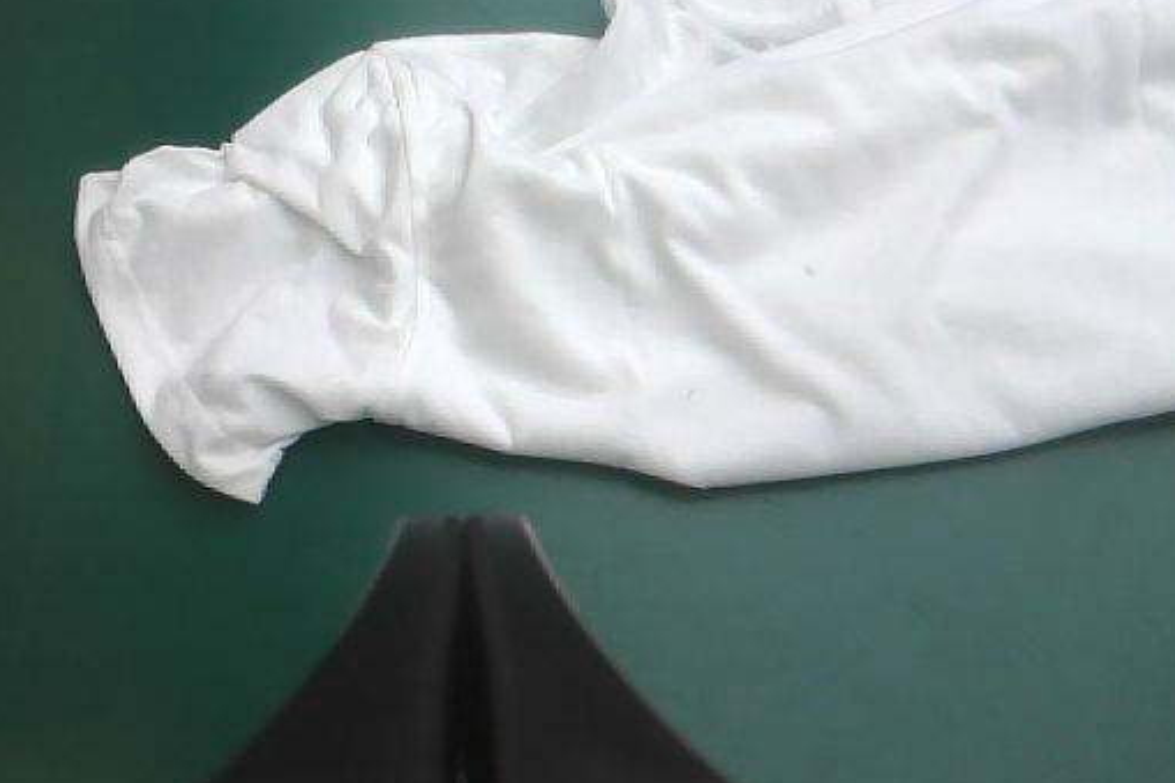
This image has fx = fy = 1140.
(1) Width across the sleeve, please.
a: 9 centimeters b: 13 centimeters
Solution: b: 13 centimeters
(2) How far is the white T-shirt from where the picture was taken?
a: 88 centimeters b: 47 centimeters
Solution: b: 47 centimeters
